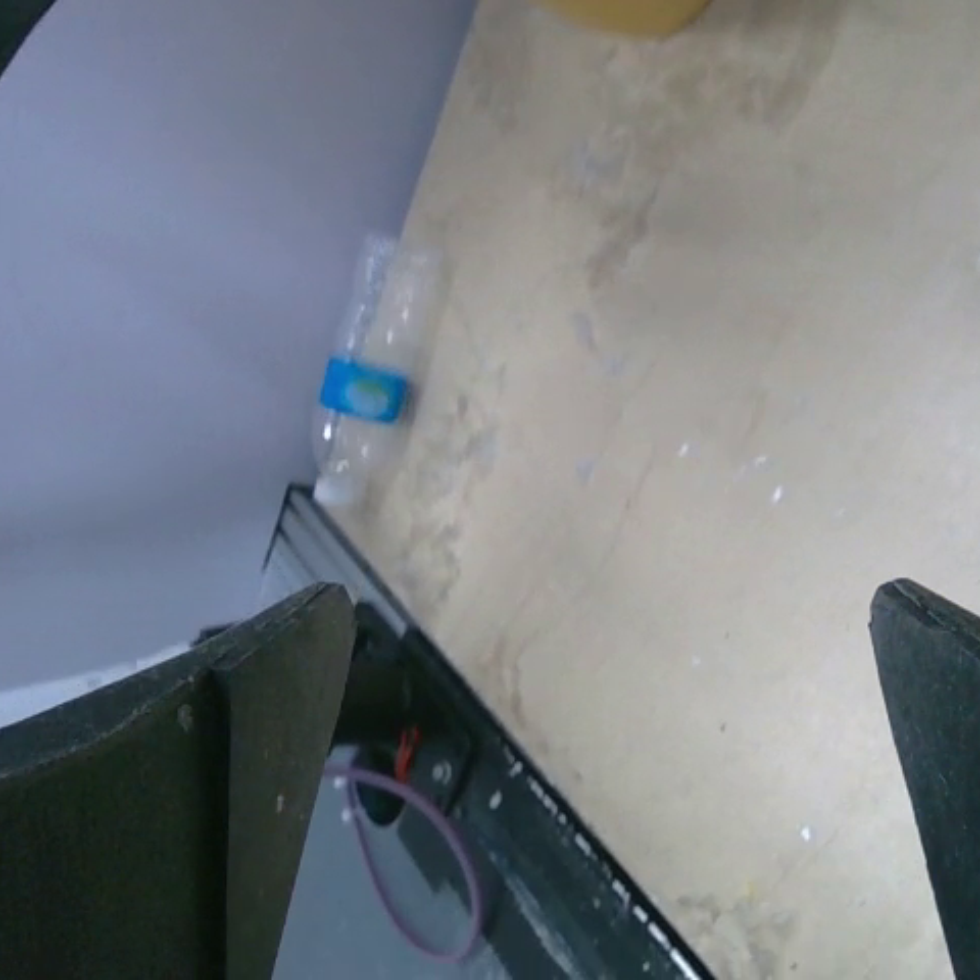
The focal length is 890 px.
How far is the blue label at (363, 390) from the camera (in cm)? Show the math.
Physical size: about 7.1 cm
Opposite edges: (323, 380), (404, 401)
Size in the image = sqrt((404 - 323)^2 + (401 - 380)^2) = 84 px
Depth = focal length * physical size / size in the image = 890 * 7.1 / 84 = 75.2 cm
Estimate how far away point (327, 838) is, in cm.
73.4
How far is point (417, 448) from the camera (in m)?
0.712
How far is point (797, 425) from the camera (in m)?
0.447
